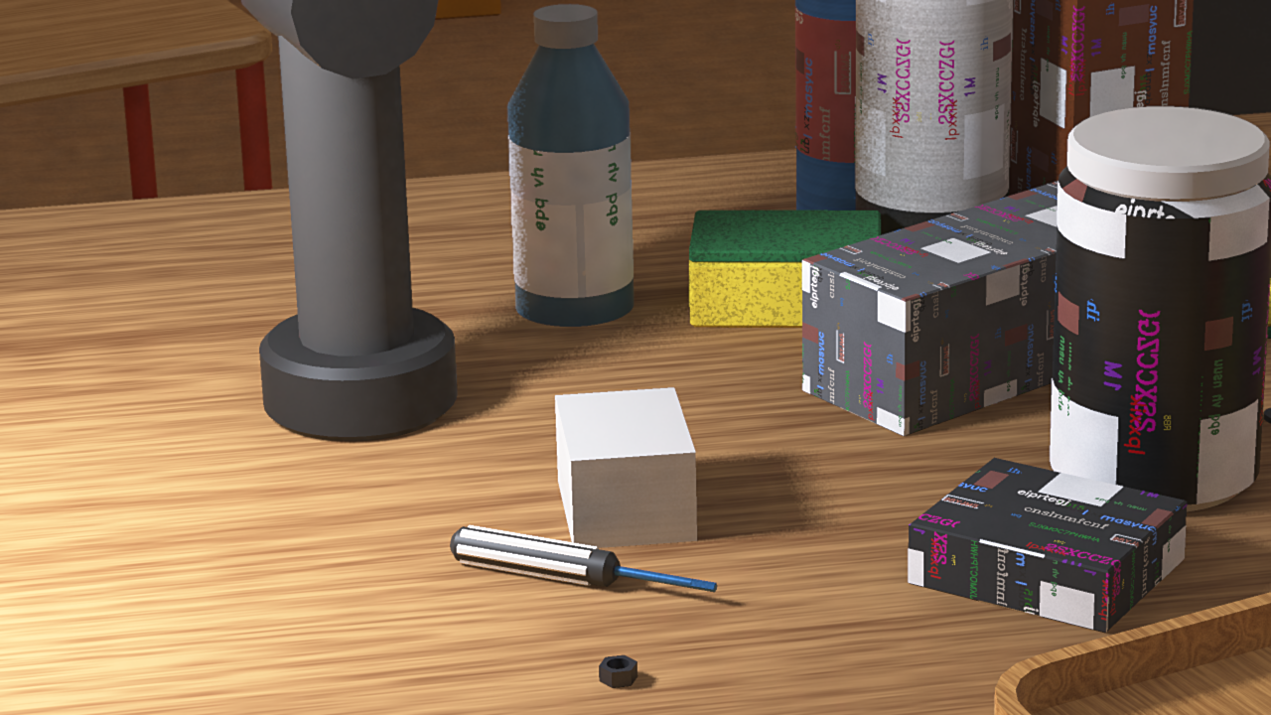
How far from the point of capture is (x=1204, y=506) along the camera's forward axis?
1305 millimetres

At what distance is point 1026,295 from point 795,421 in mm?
118

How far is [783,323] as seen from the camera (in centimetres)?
150.3

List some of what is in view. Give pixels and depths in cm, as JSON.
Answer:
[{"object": "bottle", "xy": [570, 178], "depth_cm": 148.5}, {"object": "jar", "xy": [1162, 303], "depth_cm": 126.4}]

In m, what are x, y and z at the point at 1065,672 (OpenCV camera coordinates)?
(0.157, 0.115, 1.145)

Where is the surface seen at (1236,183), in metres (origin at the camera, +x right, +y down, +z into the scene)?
(0.240, -0.070, 1.254)

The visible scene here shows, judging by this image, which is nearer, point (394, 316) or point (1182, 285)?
point (1182, 285)

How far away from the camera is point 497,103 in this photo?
171.52 inches

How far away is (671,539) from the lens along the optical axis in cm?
128.9

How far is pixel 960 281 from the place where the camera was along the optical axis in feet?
4.52

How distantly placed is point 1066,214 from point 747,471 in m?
0.18

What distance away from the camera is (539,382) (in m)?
1.45

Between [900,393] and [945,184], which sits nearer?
[900,393]

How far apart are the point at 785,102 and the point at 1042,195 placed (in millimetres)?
2864

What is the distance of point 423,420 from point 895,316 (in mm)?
215

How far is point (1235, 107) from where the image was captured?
154.94 inches

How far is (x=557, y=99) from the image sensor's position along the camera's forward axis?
4.843 feet

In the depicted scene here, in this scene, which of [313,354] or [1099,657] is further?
[313,354]
